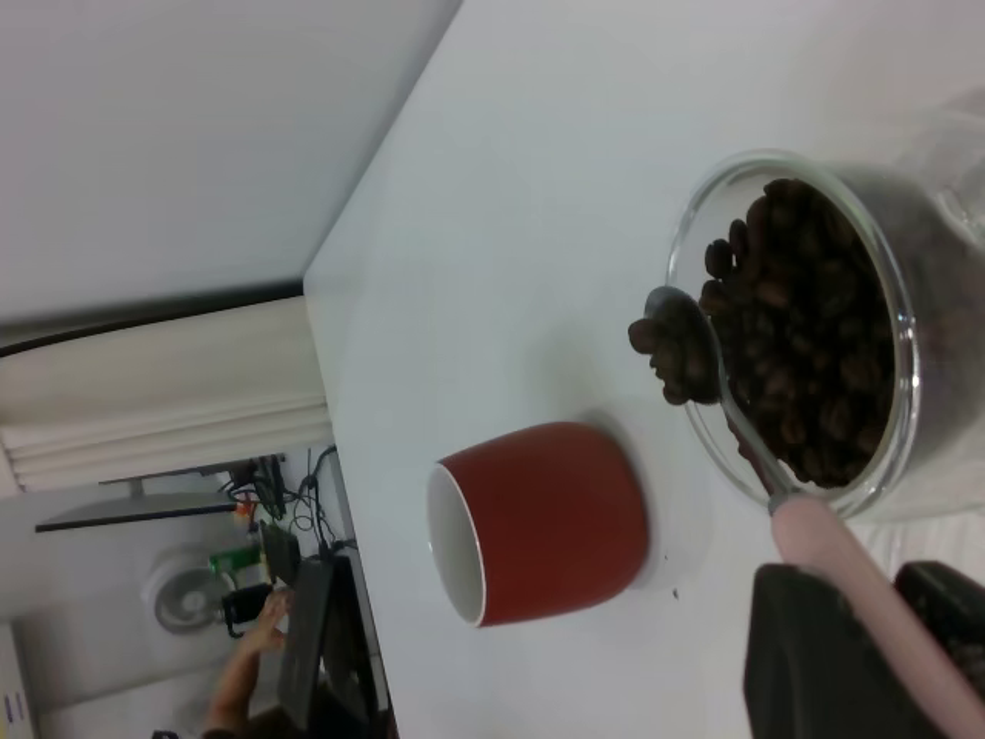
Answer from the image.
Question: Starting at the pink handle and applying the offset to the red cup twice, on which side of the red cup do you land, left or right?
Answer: left

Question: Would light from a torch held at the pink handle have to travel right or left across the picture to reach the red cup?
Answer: left

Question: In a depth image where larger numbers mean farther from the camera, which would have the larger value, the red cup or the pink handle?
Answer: the red cup

